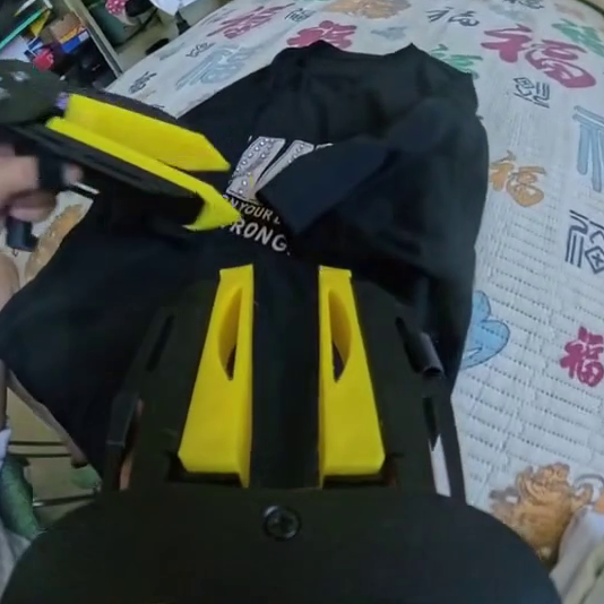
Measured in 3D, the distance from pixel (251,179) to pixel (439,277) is 239 millimeters.
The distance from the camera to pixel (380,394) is 75 millimeters.
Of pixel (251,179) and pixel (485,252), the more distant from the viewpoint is pixel (251,179).
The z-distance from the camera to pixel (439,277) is 234 millimeters.
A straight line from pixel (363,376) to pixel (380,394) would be 6 millimeters long.
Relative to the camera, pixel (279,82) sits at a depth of 416 millimeters.
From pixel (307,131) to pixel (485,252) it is 254 millimeters.
